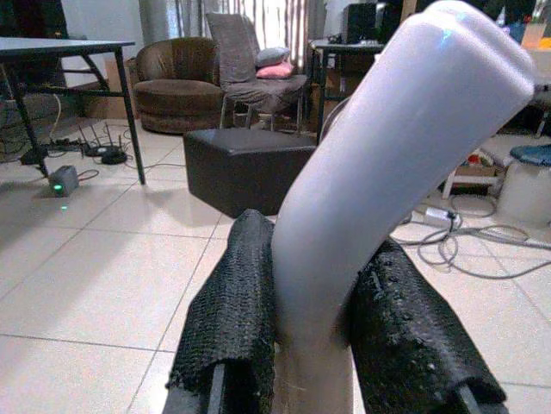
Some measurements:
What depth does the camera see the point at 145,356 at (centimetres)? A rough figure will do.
about 81 centimetres
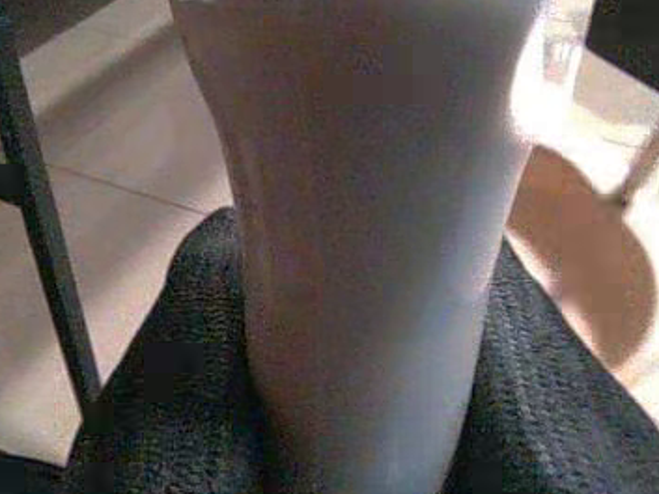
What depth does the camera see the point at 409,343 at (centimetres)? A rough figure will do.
about 6 centimetres
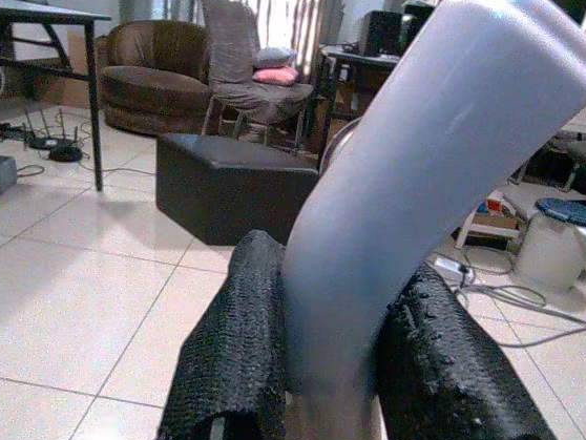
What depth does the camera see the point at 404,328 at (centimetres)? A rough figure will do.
about 7 centimetres
